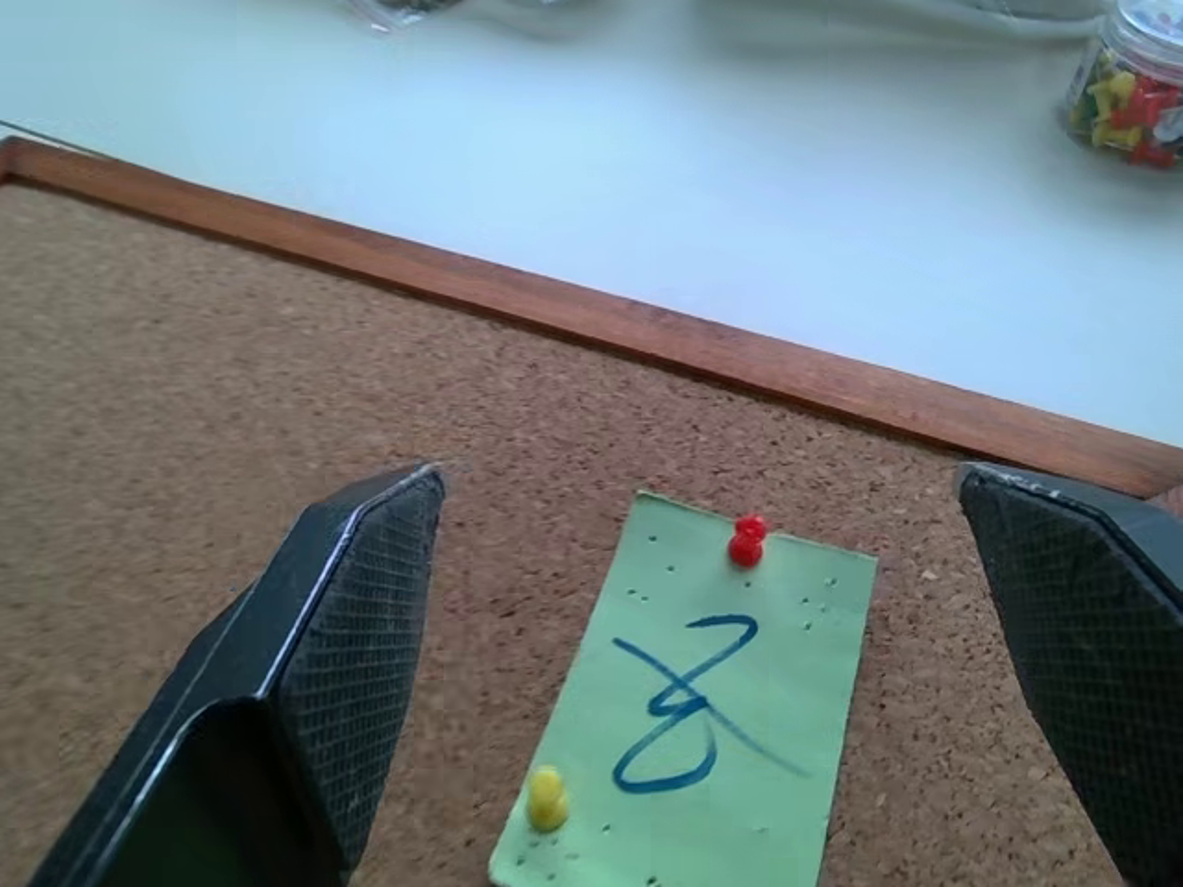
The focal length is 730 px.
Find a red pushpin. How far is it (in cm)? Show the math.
Pixel: (745, 540)
Edges: (742, 568), (752, 514)
Span in the image = √((752 - 742)² + (568 - 514)²) = 55 px
Physical span ≈ 1.2 cm
Depth = focal length × physical span / span in the image = 730 × 1.2 / 55 = 15.9 cm
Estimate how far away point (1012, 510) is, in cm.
8.7
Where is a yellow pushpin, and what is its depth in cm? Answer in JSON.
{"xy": [548, 797], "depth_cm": 12.6}
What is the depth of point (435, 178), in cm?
23.4
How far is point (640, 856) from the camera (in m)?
0.123
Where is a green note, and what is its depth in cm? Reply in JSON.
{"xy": [710, 721], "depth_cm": 13.6}
